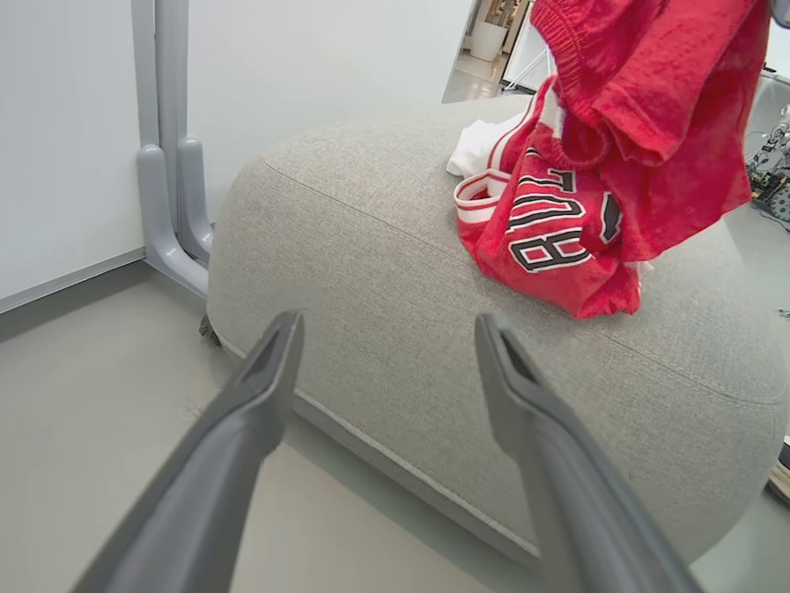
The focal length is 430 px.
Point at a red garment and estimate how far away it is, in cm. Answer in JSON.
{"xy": [627, 133], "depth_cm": 25.6}
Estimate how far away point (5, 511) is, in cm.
40.1
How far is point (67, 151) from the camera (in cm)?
49.7
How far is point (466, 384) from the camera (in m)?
0.350
